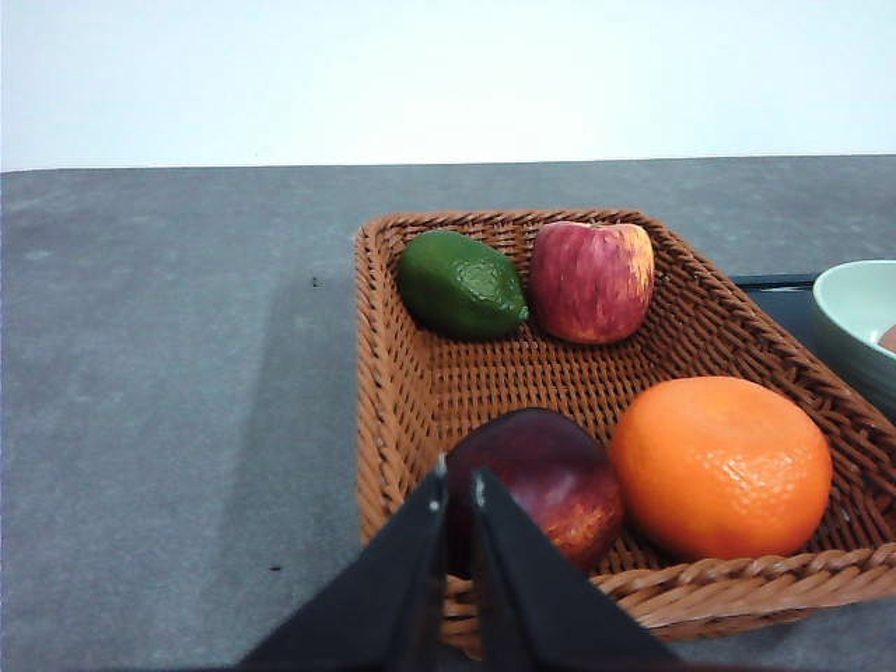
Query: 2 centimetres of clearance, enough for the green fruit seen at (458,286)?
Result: No.
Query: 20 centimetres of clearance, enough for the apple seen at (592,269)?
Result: Yes.
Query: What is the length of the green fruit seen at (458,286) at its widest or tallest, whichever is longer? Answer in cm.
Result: Roughly 8.1 centimetres.
